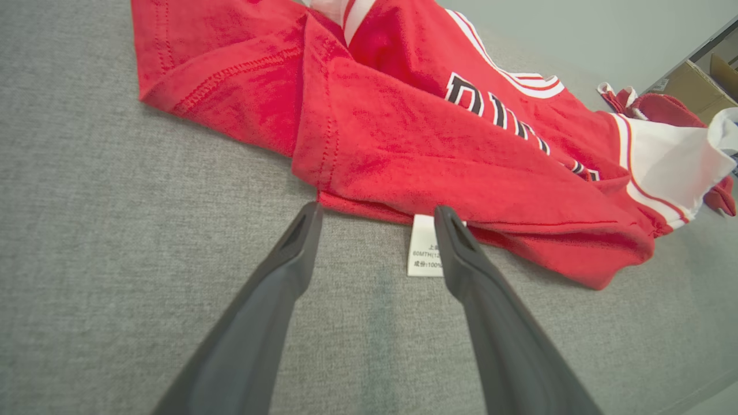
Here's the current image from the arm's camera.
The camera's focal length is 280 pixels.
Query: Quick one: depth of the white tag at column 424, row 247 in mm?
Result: Approx. 133 millimeters
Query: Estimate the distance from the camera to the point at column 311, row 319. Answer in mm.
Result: Approx. 109 millimeters
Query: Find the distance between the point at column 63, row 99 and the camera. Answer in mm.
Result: Approx. 110 millimeters
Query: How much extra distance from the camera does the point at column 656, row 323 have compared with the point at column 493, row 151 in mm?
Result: Approx. 41 millimeters
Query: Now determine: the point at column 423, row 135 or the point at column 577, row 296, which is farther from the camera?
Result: The point at column 577, row 296
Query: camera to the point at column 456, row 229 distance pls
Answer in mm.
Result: Approx. 95 millimeters
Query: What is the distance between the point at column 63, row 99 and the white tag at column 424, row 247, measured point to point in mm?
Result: Approx. 170 millimeters
